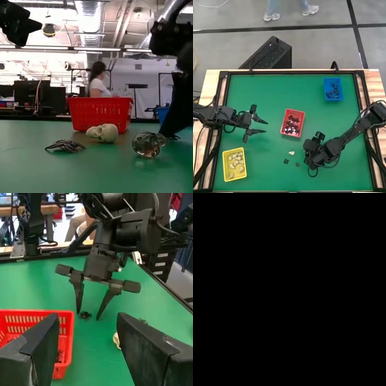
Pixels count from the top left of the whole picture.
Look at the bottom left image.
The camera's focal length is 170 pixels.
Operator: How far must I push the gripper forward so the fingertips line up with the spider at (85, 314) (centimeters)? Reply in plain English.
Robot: Only counting the approach direction, the spider at (85, 314) is forward of the fingertip plane by 25.5 centimeters.
